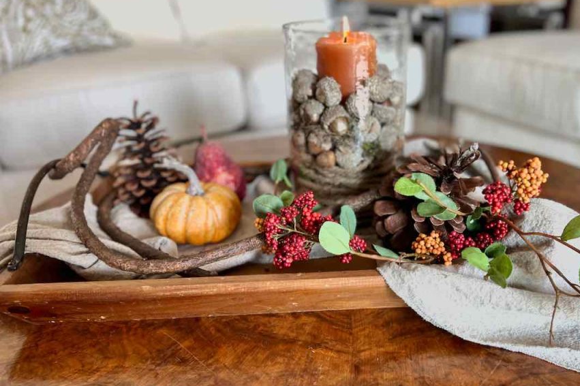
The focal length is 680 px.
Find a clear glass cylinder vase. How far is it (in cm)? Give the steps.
Location: (345, 103)
Edge pixels: (338, 203), (352, 19)
Size in pixels = sqrt((352 - 338)**2 + (203 - 19)**2) = 185 px
Actual size ~ 18.6 cm
Distance = focal length * actual size / size in pixels = 680 * 18.6 / 185 = 68.4 cm
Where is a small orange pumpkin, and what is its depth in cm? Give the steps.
Location: (195, 210)
Edge pixels: (153, 199), (239, 220)
Size in pixels = sqrt((239 - 153)**2 + (220 - 199)**2) = 89 px
Actual size ~ 8.9 cm
Distance = focal length * actual size / size in pixels = 680 * 8.9 / 89 = 68.0 cm
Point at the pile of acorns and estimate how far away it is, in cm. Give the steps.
Location: (345, 120)
Edge pixels: (291, 126), (401, 114)
Size in pixels = sqrt((401 - 291)**2 + (126 - 114)**2) = 111 px
Actual size ~ 11.0 cm
Distance = focal length * actual size / size in pixels = 680 * 11.0 / 111 = 67.4 cm
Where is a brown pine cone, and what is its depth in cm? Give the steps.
Location: (142, 163)
Edge pixels: (136, 101), (140, 216)
Size in pixels = sqrt((140 - 136)**2 + (216 - 101)**2) = 115 px
Actual size ~ 12.4 cm
Distance = focal length * actual size / size in pixels = 680 * 12.4 / 115 = 73.3 cm
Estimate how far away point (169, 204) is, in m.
0.687
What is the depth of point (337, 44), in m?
0.659
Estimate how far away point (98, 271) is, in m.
0.610
